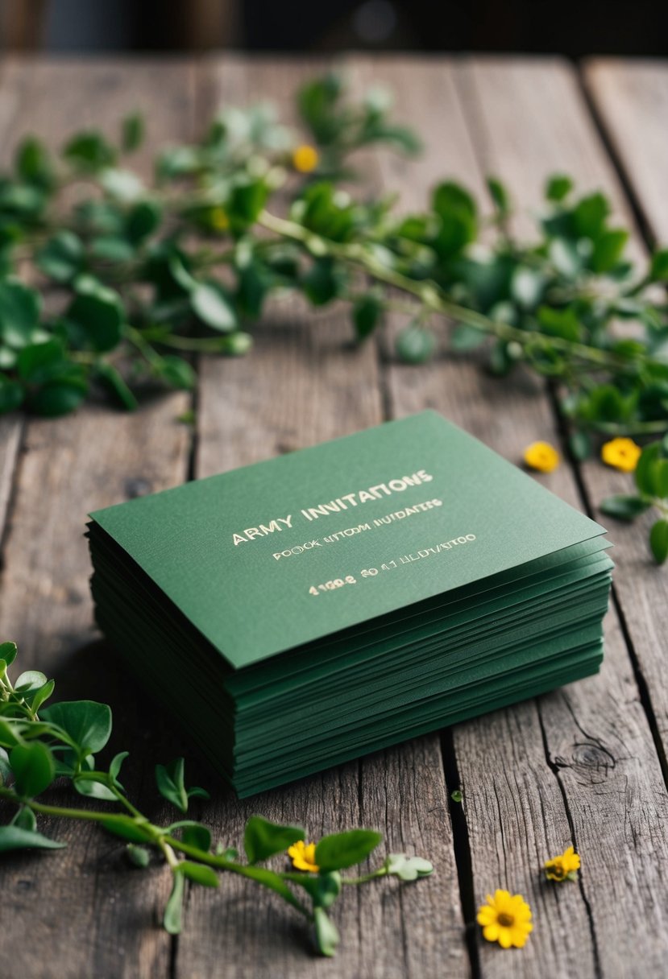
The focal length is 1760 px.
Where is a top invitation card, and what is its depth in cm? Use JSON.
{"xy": [338, 533], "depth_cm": 32.8}
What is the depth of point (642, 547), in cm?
38.9
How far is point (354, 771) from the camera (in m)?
0.328
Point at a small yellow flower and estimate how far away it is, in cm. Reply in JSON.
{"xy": [505, 919], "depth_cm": 29.8}
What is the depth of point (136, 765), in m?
0.327
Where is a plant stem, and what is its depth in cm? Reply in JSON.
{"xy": [437, 295], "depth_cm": 47.3}
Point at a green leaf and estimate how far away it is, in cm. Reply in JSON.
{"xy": [454, 219], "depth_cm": 45.9}
